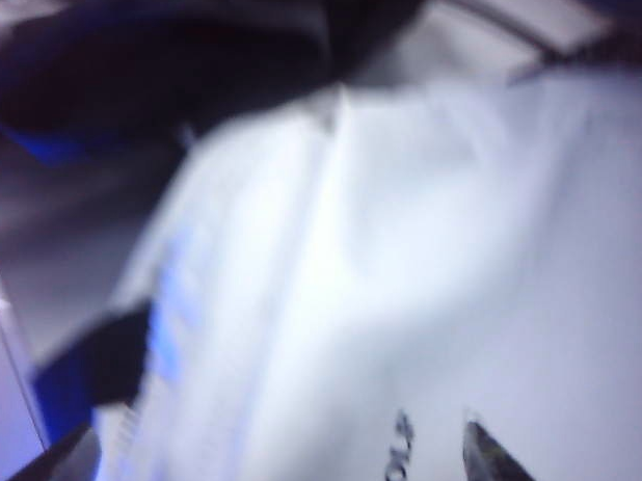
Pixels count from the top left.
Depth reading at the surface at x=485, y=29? Estimated at 42.7 cm.
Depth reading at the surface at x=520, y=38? Estimated at 42.6 cm.
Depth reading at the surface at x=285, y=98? Estimated at 32.4 cm.
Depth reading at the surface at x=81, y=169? Estimated at 30.7 cm.
